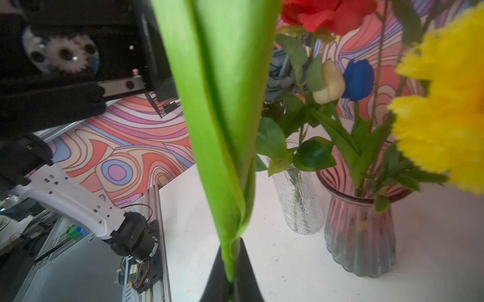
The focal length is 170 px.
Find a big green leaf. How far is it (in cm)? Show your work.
Position in the image: (271, 144)
Edge pixels: (270, 156), (275, 122)
Size in pixels = sqrt((275 - 270)^2 + (156 - 122)^2) = 34 px
True size ≈ 3.8 cm
Depth = focal length * true size / size in pixels = 170 * 3.8 / 34 = 19.0 cm
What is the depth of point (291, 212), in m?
0.360
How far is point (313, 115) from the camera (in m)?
0.229
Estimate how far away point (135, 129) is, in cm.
66.3
